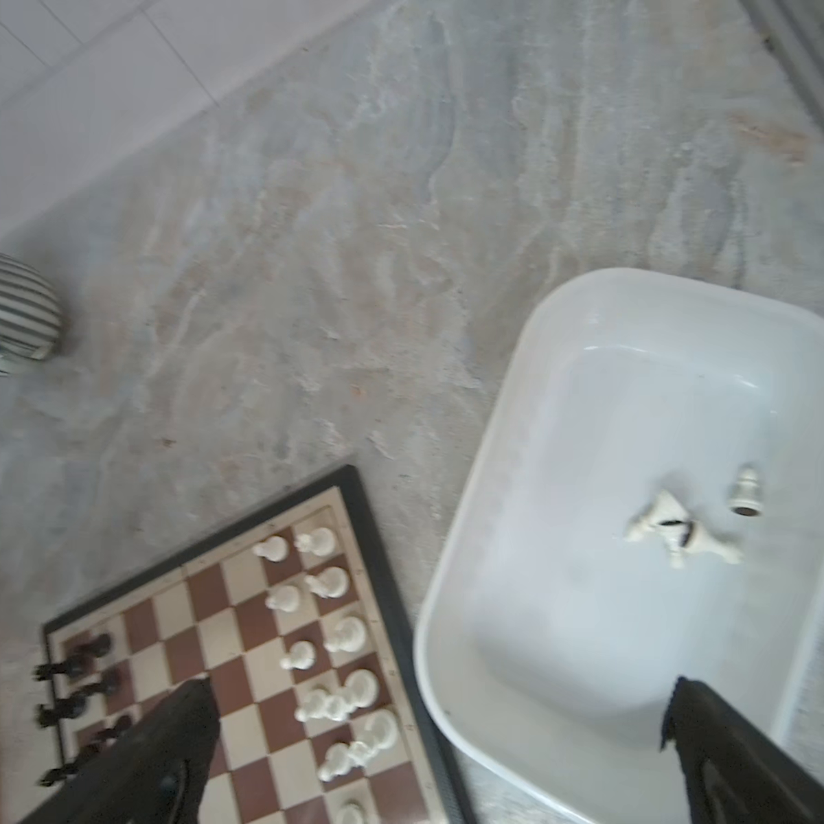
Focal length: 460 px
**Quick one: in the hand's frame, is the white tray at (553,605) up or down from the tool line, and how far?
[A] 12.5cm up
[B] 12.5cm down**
B

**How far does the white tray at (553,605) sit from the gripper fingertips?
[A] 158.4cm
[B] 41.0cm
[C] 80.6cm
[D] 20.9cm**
D

